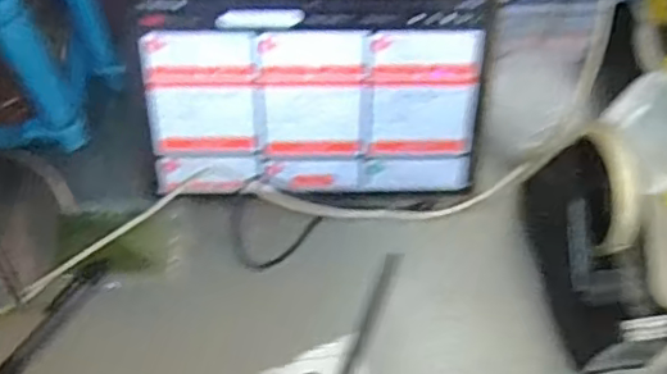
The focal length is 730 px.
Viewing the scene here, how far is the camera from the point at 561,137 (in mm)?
549

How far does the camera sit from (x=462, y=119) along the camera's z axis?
534 mm

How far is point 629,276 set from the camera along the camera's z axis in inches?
19.09

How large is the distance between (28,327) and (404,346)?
271 millimetres

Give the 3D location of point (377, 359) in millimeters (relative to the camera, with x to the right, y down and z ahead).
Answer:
(33, 128, 533)

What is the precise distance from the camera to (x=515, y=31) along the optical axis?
576mm

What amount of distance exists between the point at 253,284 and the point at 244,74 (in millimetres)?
163

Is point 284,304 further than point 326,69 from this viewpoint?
Yes

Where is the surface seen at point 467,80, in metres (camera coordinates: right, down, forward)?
(0.095, -0.075, 0.519)

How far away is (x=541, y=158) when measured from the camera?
55.5cm

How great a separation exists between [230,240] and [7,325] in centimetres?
16.8

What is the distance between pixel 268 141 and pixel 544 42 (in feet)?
0.806

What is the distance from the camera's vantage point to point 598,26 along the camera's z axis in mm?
540

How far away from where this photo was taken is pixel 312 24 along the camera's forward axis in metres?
0.497

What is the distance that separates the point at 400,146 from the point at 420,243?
0.076 metres

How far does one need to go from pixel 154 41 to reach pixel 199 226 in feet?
0.456

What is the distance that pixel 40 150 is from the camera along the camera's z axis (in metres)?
0.550

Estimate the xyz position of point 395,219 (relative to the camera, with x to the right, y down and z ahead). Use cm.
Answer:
(4.8, 2.6, 55.7)

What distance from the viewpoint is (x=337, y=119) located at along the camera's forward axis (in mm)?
533
